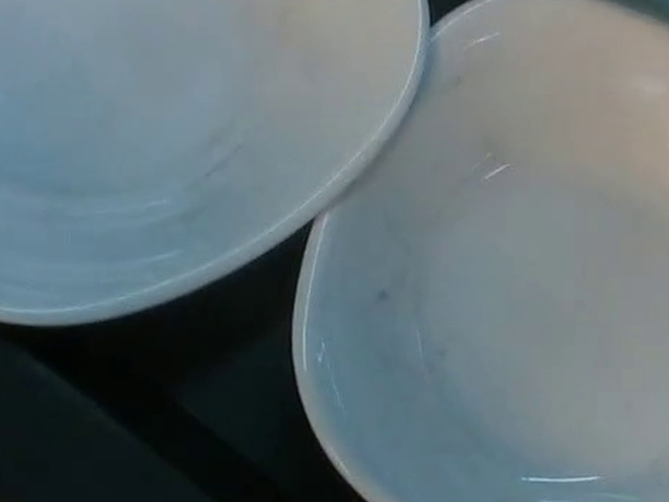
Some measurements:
Please estimate how far pixel (133, 352) lies from pixel (352, 329). (Unit: centimetres) Format: JSON

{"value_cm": 4.6}

What distance separates pixel (406, 189) from the camera (centimetres)? Format: JSON

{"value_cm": 27.7}

distance pixel (369, 466) and pixel (586, 438)
(Unit: centimetres) Format: JSON

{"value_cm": 5.9}

What's the depth of pixel (133, 352) in this frame (centimetres)? Format: JSON

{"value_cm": 27.5}

What's the z-distance of pixel (586, 438) from the camera (centimetres)? Format: JSON

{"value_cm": 28.2}

At what distance from the camera does pixel (408, 142) appear (centimetres)? Format: JSON

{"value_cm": 27.4}

